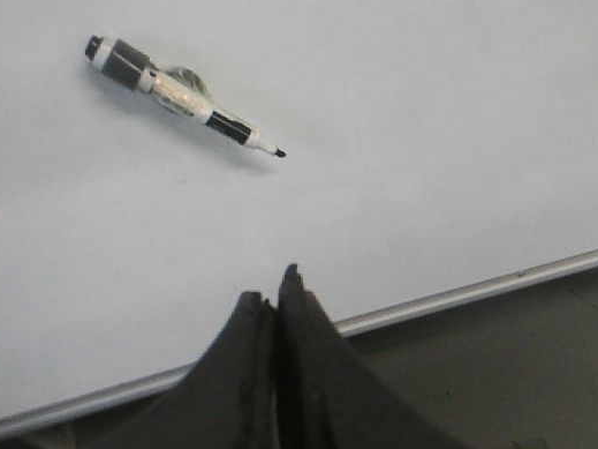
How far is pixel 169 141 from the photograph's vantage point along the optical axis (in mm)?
375

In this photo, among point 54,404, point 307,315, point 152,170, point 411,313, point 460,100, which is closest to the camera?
point 307,315

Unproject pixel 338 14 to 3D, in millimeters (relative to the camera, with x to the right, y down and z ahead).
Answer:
(25, -136, 363)

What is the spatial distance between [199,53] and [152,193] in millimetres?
101

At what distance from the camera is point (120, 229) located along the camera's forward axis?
1.295ft

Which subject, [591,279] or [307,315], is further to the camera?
[591,279]

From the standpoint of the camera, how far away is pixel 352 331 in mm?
491

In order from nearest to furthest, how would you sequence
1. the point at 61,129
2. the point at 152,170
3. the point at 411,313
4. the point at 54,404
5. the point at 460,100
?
the point at 61,129 < the point at 152,170 < the point at 460,100 < the point at 54,404 < the point at 411,313

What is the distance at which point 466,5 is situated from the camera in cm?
38.0

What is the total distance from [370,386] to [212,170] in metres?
0.32

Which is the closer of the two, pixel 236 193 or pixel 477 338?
pixel 236 193

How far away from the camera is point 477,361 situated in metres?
1.19

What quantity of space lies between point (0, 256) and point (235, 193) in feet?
0.54

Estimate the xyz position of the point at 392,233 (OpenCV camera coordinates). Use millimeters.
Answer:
(74, 7, 453)

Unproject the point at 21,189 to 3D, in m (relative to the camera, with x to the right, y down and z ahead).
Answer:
(-0.181, -0.023, 0.365)

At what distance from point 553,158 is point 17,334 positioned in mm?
429

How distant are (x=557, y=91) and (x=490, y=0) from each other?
0.09m

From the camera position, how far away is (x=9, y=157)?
1.160ft

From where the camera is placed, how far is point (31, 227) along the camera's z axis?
378 mm

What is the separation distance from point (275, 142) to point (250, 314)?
0.961 feet

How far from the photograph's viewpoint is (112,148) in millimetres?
367

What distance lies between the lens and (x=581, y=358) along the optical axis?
1.19 m

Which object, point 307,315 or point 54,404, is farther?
point 54,404
